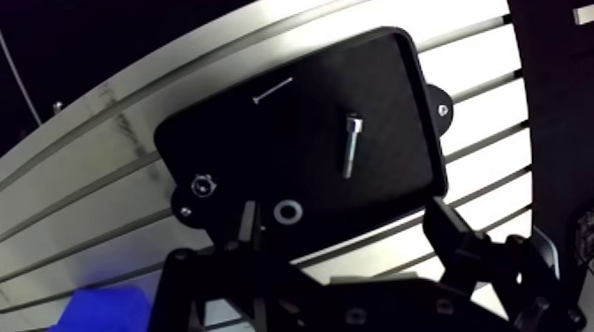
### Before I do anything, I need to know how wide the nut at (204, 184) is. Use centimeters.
2 centimetres

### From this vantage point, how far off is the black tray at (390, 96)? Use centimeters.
24 centimetres

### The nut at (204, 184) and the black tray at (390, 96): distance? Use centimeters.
16 centimetres

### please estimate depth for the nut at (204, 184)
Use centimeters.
26 centimetres

